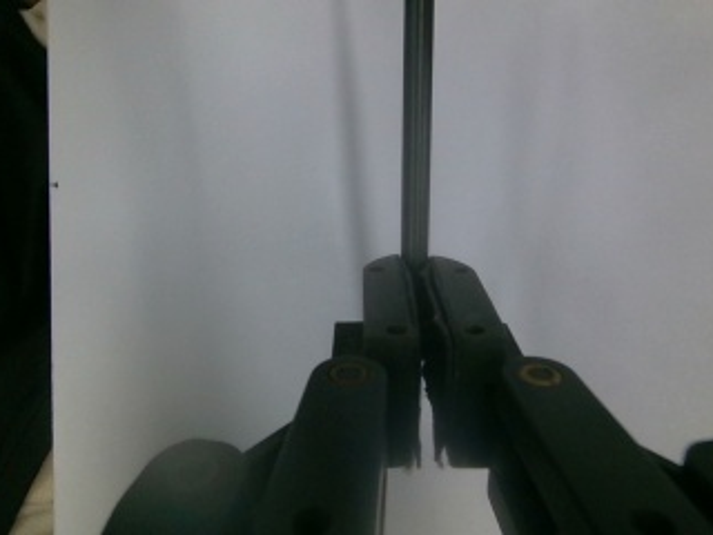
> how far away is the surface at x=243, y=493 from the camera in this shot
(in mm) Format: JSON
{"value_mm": 53}
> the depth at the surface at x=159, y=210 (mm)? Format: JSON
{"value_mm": 167}
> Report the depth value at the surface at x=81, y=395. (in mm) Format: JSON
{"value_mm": 163}
